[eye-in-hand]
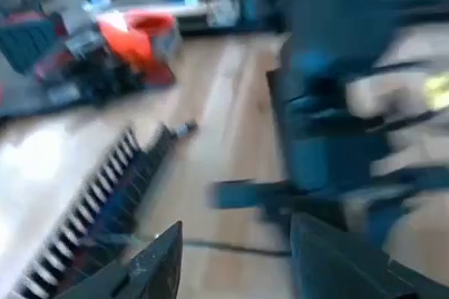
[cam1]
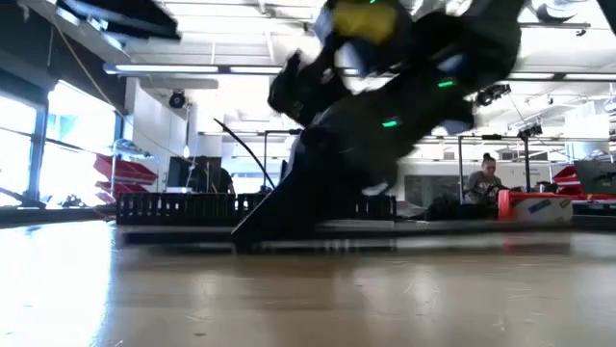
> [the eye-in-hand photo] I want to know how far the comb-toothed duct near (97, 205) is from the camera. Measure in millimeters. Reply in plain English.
It's about 367 millimetres away.
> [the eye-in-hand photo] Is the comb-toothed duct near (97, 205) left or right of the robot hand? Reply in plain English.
Left.
